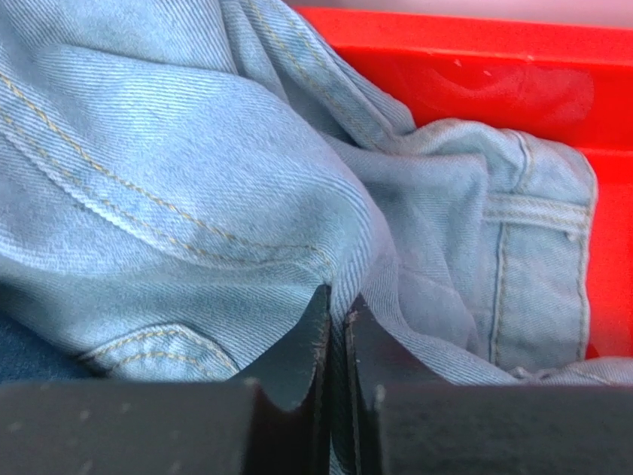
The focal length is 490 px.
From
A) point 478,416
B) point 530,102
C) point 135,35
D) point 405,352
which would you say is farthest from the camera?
point 530,102

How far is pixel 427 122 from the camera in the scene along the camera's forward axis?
213 millimetres

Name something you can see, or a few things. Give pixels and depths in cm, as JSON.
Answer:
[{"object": "light blue denim skirt", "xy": [151, 157], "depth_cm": 13.6}]

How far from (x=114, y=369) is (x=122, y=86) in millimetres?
85

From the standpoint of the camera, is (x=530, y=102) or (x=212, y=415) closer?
(x=212, y=415)

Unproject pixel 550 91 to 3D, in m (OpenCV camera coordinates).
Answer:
(0.089, -0.056, 0.179)

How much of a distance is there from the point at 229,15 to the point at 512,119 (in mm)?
125

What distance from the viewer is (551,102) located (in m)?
0.19

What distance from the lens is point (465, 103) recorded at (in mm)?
195

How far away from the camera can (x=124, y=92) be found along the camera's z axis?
142mm

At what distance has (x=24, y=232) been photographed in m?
0.13

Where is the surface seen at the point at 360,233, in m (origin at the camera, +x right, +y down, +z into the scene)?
(0.012, -0.001, 0.129)

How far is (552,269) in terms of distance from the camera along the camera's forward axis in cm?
21.1

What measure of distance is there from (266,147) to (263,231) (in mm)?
23

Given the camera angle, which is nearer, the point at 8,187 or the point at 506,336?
the point at 8,187

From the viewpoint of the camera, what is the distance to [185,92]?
14.1 cm

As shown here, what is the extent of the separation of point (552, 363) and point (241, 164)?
6.44 inches

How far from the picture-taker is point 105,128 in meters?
0.14
